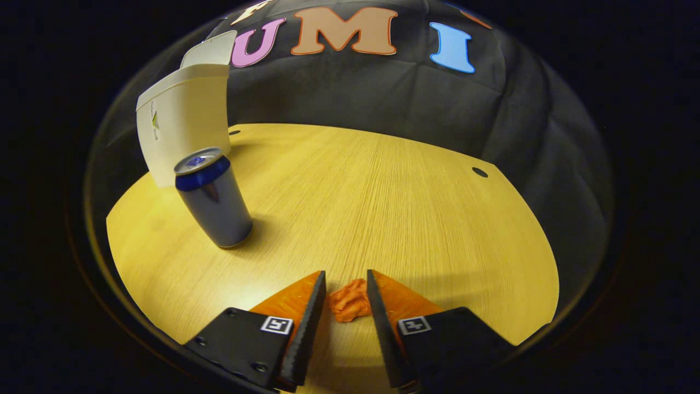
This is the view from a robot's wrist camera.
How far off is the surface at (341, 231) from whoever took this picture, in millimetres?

209

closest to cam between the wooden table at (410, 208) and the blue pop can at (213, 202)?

blue pop can

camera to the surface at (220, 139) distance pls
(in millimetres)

295

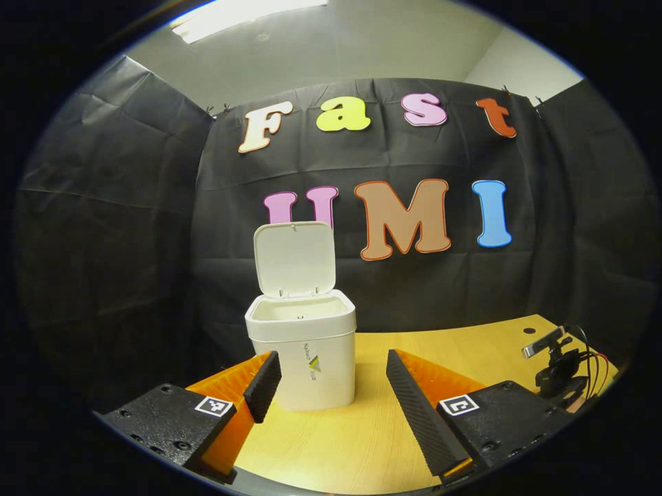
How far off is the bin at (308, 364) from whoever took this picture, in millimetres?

337

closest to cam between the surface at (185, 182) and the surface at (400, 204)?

surface at (400, 204)

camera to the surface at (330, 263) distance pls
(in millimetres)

514

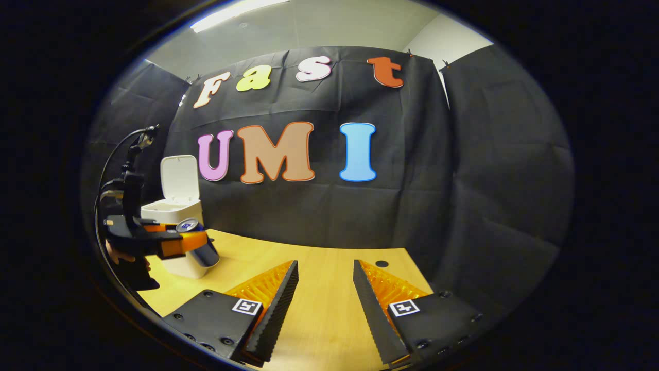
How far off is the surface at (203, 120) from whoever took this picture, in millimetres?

714

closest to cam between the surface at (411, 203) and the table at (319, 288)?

table at (319, 288)

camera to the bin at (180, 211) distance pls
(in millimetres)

359

